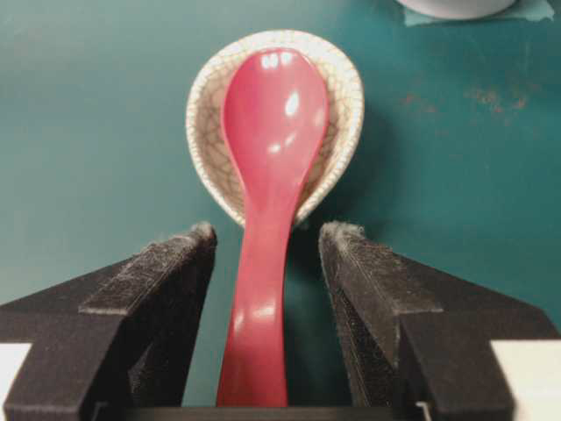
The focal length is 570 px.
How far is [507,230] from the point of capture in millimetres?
200

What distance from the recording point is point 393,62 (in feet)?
0.821

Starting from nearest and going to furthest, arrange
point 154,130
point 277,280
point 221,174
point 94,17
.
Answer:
point 277,280, point 221,174, point 154,130, point 94,17

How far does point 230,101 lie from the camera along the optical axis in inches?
8.50

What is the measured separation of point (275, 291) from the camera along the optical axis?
0.165 metres

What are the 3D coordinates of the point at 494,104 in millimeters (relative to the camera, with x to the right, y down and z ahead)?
(89, -47, 232)

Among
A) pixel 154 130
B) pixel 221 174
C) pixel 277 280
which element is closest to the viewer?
pixel 277 280

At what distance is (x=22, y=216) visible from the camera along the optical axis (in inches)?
8.59

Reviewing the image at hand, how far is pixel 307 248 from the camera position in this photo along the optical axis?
202mm

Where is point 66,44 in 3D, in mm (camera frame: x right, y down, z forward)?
(-101, -84, 273)

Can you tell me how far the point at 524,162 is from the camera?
21.5 centimetres

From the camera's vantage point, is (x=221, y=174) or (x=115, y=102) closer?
(x=221, y=174)

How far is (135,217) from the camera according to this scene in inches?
8.46

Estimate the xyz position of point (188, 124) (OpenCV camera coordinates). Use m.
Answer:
(-0.032, -0.034, 0.206)

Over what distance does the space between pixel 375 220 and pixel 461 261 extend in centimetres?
3.3

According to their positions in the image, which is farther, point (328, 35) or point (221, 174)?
point (328, 35)

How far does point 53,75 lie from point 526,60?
210 millimetres

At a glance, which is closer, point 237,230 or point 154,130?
point 237,230

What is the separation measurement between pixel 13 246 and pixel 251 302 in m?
0.101

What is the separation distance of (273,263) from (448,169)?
0.293 feet

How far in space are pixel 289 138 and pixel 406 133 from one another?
0.169ft

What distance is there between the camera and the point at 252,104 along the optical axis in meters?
0.216

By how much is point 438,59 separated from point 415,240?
3.70 inches
